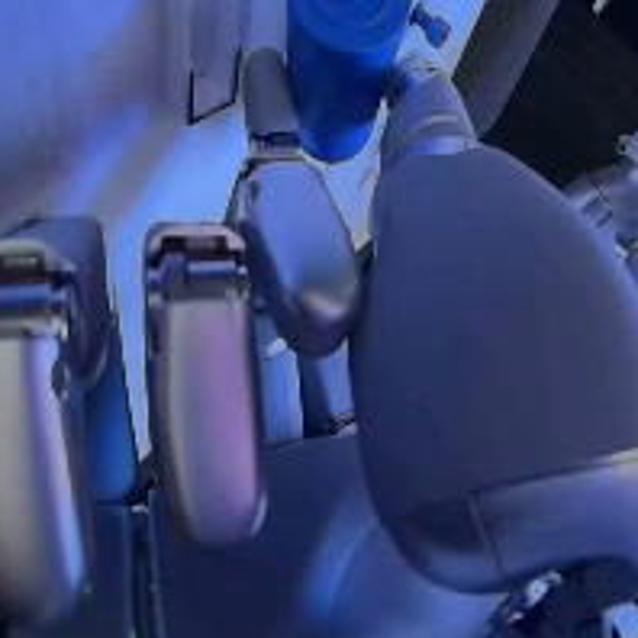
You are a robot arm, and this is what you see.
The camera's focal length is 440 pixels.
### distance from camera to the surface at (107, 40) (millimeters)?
96

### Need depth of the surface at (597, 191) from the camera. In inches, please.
11

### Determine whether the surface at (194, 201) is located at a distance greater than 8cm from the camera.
yes

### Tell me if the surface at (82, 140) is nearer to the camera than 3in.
no

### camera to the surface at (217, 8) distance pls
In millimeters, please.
101

